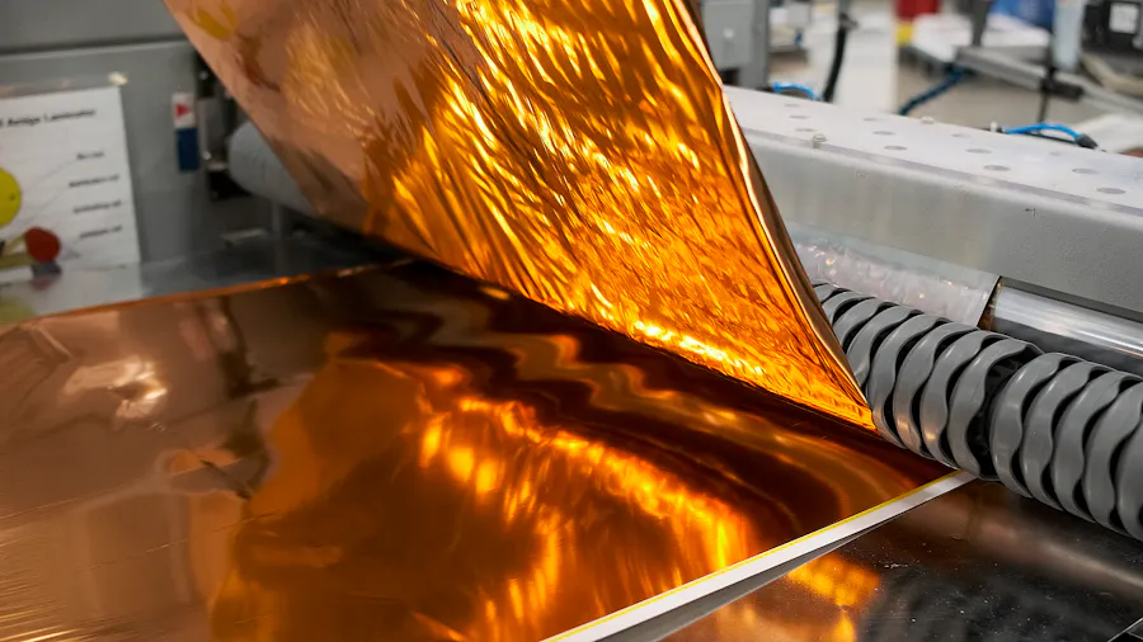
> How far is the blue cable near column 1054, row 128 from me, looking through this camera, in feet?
~5.8 ft.
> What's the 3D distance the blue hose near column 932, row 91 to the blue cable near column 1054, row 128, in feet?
~2.8 ft.
